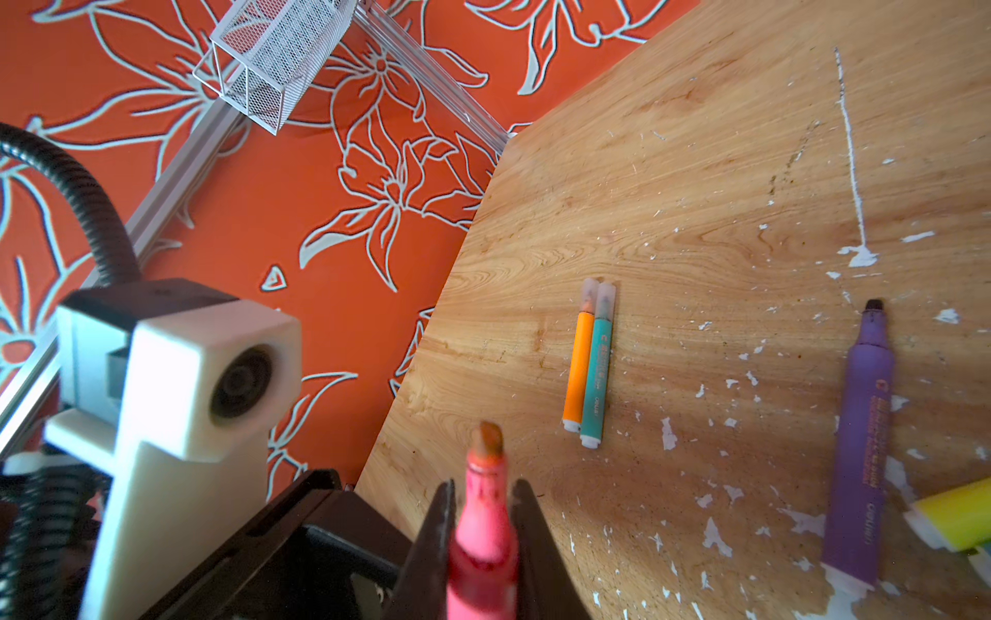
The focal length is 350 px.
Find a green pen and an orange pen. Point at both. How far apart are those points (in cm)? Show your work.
Green pen: at (593, 412), depth: about 26.7 cm
Orange pen: at (590, 289), depth: about 33.3 cm
Difference in the image plane: about 9.2 cm
Depth difference = 33.3 - 26.7 = 6.6 cm
Distance = sqrt(difference in the image plane^2 + depth difference^2) = sqrt(9.2^2 + 6.6^2) = 11.3 cm
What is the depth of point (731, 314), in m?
0.230
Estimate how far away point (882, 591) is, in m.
0.137
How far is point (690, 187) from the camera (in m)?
0.305
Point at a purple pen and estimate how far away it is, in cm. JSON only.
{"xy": [851, 545], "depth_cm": 14.0}
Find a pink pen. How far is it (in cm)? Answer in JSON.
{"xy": [483, 569], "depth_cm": 6.2}
